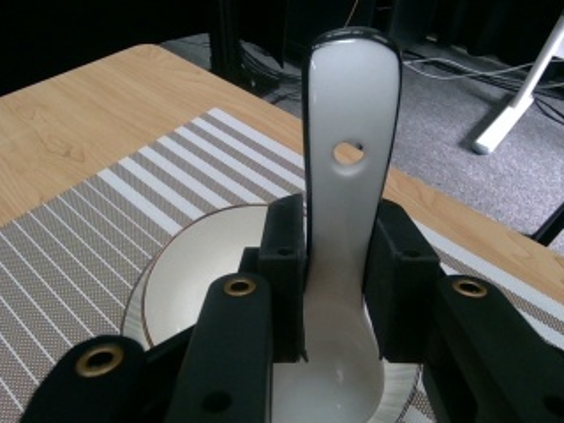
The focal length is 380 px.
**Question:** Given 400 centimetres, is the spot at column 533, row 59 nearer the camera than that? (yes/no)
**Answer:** yes

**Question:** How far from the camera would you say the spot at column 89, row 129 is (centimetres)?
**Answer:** approx. 40.4 centimetres

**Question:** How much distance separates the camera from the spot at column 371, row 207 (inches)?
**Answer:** approx. 3.3 inches

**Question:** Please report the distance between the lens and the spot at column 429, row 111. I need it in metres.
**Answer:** approx. 1.525 metres

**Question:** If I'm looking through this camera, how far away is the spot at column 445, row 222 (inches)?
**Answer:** approx. 13.1 inches

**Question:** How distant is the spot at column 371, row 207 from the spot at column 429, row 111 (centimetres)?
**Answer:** approx. 160.2 centimetres

